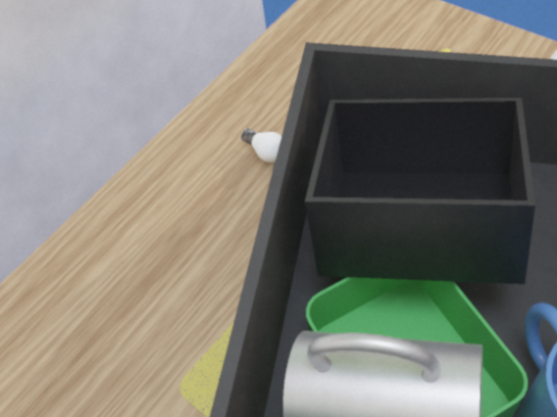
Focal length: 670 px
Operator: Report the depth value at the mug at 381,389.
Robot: 14.9 inches from the camera.
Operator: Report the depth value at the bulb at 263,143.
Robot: 24.3 inches from the camera.
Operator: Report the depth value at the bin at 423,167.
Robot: 21.6 inches from the camera.
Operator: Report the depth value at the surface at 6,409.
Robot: 20.6 inches from the camera.
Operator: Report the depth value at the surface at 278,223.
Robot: 18.6 inches from the camera.
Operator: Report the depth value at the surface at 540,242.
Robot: 21.7 inches from the camera.
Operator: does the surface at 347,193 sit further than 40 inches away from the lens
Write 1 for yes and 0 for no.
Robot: 0
